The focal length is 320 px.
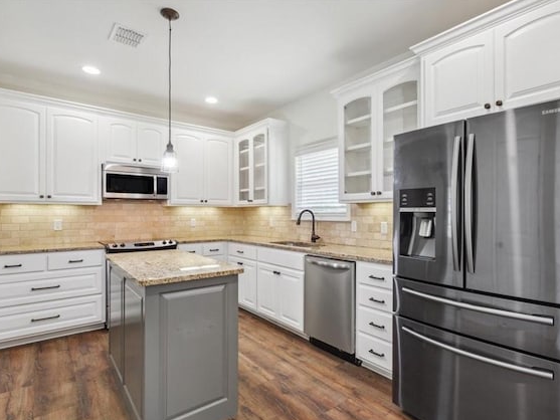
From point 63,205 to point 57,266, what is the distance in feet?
2.83

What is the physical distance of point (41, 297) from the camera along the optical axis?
3308 mm

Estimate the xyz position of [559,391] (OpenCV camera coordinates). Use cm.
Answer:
(126, 81, 141)

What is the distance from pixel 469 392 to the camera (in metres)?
1.69

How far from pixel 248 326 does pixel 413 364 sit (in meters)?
2.14

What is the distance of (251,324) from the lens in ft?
12.4

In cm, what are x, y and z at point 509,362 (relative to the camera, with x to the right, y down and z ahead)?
(113, 75, 155)

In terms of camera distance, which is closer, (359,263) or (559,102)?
(559,102)

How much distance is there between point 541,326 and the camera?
4.77ft

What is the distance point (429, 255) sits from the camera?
1973mm

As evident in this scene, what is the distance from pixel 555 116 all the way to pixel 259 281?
10.2 feet

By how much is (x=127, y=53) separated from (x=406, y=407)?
363 centimetres

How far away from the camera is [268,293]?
3678 millimetres

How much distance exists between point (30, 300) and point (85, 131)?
1877 millimetres

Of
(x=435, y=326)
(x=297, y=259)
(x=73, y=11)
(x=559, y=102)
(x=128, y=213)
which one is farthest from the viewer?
(x=128, y=213)

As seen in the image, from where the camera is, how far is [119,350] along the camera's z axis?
2.34 meters

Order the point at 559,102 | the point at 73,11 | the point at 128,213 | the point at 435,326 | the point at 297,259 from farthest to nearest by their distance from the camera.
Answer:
the point at 128,213 → the point at 297,259 → the point at 73,11 → the point at 435,326 → the point at 559,102

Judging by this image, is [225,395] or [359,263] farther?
[359,263]

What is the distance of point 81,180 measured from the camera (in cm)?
376

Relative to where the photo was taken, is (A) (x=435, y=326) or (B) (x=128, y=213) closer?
(A) (x=435, y=326)

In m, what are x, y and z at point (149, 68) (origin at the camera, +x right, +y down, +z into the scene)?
(-1.33, -1.44, 3.38)

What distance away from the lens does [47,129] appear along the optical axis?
356cm

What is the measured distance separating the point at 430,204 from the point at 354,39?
5.51ft
